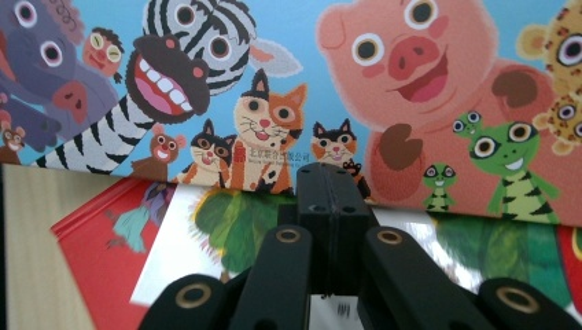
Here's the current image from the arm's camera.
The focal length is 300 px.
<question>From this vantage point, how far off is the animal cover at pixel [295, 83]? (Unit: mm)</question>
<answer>Its depth is about 91 millimeters.</answer>
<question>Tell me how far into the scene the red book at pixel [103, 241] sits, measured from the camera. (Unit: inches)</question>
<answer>That's 5.1 inches.</answer>
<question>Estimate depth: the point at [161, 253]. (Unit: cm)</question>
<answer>It's about 12.1 centimeters away.</answer>
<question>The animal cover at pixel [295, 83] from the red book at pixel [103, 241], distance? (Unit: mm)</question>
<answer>About 109 millimeters, straight-line.</answer>
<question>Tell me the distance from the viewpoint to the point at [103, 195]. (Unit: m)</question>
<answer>0.143 meters.</answer>
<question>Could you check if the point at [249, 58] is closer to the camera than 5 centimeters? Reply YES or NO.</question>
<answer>NO</answer>
